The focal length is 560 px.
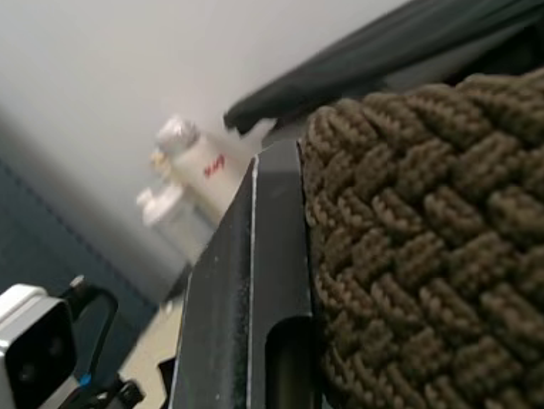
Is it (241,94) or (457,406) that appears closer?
(457,406)

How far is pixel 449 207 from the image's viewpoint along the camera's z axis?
2.54 inches

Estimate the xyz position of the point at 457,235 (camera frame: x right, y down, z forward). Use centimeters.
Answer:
(2.2, 0.4, 6.5)

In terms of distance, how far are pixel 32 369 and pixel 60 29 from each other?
0.78 m

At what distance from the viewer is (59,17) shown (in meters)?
0.88

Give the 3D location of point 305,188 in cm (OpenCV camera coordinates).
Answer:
(0.4, -0.2, 7.4)

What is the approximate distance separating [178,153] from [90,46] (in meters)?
0.22

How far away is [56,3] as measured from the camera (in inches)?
34.13

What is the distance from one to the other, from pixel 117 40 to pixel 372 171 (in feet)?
2.88

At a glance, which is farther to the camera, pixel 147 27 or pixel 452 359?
pixel 147 27

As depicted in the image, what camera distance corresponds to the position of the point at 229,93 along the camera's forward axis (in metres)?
0.85

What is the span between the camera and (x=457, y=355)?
0.217 feet

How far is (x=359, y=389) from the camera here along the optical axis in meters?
0.07

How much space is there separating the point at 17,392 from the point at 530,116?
23.2cm

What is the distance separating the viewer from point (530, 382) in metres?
0.07

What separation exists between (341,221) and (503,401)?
0.03 metres

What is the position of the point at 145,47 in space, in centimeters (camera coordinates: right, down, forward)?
(-19.5, -24.2, 85.8)

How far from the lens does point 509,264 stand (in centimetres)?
6.6

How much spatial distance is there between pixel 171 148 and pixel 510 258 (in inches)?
33.69

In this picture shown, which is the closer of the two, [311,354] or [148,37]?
[311,354]

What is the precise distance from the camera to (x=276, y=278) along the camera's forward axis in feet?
0.22
